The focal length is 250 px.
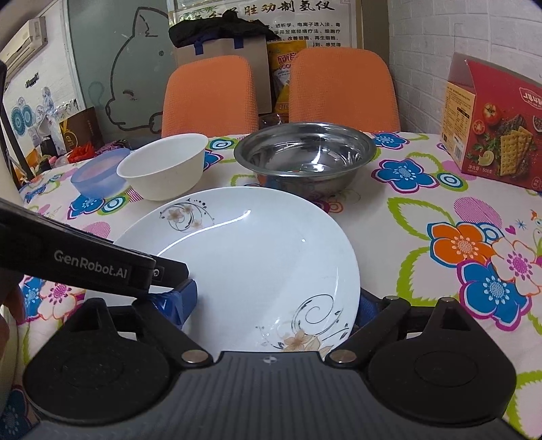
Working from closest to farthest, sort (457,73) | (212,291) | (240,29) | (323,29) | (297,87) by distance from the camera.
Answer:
(212,291)
(457,73)
(297,87)
(240,29)
(323,29)

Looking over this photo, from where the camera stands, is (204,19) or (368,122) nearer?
(368,122)

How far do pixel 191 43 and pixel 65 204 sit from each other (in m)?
0.946

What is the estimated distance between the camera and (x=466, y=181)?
0.817ft

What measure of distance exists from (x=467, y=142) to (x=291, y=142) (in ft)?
0.753

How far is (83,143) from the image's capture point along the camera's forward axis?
1.246 meters

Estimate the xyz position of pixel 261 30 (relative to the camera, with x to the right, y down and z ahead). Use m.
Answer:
(-0.043, -0.799, 0.838)

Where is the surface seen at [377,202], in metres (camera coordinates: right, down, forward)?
(0.103, -0.019, 0.232)

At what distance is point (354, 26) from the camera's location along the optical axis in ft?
2.940

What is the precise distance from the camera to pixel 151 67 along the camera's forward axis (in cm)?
113.8

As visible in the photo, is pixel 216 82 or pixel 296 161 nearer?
pixel 296 161

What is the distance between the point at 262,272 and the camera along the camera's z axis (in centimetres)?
15.8

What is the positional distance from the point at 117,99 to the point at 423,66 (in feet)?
5.445

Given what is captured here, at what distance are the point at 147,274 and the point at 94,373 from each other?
6.2cm

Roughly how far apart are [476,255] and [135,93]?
1683 millimetres

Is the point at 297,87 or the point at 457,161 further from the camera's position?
the point at 297,87

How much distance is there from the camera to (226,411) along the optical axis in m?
0.038

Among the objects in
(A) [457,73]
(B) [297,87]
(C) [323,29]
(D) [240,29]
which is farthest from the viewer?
(C) [323,29]

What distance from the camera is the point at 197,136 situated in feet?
0.973

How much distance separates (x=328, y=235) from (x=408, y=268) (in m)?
0.075

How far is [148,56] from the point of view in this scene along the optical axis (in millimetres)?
1091

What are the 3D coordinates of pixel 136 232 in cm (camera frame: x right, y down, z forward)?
(-10.2, 0.8, 17.2)

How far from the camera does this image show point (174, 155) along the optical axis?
31.3 centimetres
